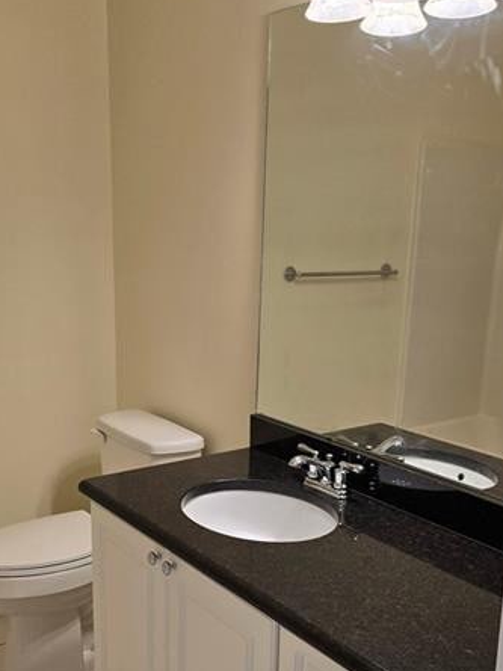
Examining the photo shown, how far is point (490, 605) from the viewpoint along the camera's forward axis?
1.27m

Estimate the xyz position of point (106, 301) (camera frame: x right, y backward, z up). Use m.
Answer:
(-0.52, -2.80, 0.12)

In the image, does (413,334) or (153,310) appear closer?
(413,334)

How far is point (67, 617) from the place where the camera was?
2.26 meters

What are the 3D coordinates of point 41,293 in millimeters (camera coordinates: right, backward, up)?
(-715, -2652, 138)

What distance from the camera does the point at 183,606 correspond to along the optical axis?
4.96 ft

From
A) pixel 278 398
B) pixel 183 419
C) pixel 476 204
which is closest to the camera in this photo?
pixel 476 204

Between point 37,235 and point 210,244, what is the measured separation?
68 cm

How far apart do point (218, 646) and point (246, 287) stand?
1.06 meters

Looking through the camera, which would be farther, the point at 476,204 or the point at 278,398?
the point at 278,398

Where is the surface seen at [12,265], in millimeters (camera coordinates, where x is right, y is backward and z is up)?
(-790, -2586, 229)

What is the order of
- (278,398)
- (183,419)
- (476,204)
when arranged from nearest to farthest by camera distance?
(476,204) → (278,398) → (183,419)

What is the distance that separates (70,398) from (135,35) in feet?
4.00

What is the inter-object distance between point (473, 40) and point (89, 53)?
1.52 m

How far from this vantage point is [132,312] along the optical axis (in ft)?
8.93

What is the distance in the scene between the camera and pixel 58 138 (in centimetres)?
264

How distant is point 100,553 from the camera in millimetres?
1808

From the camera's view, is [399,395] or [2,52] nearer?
[399,395]

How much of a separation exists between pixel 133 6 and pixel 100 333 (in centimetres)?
107

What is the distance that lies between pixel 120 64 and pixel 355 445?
1555 mm

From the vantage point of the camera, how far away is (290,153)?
6.63ft

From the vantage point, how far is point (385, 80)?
1777 mm

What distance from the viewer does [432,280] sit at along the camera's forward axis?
5.52 ft
